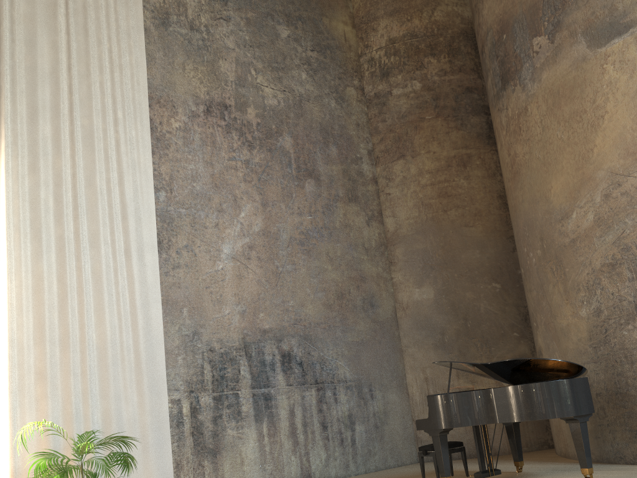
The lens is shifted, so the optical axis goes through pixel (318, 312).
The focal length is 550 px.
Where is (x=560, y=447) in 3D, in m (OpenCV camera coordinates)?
(3.13, 1.73, 7.06)

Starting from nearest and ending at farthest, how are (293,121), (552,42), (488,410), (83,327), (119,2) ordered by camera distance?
1. (488,410)
2. (83,327)
3. (552,42)
4. (119,2)
5. (293,121)

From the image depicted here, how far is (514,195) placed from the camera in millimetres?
7574

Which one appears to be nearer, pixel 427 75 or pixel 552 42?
pixel 552 42

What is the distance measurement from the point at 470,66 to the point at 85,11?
6.09 m

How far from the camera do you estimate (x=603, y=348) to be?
6008mm

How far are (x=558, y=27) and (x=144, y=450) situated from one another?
6.79m

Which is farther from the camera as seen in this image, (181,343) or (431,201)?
(431,201)

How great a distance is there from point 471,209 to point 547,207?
2.16 m

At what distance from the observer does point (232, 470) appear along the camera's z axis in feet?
21.9

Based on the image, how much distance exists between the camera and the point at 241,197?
25.0ft

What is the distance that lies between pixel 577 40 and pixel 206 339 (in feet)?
18.3

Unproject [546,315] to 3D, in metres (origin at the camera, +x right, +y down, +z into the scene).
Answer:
(2.91, 0.03, 6.97)

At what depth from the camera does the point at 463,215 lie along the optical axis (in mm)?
8805

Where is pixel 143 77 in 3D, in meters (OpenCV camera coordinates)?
(-2.23, -3.00, 6.97)

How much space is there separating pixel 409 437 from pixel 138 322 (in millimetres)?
4486

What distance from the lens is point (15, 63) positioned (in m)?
6.06

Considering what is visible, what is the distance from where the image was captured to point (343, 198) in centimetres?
873

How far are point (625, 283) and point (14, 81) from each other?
274 inches

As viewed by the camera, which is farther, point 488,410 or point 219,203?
point 219,203

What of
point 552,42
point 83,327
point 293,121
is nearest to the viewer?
point 83,327

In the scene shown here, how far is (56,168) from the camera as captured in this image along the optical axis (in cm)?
608

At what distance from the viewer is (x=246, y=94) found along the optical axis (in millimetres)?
8068
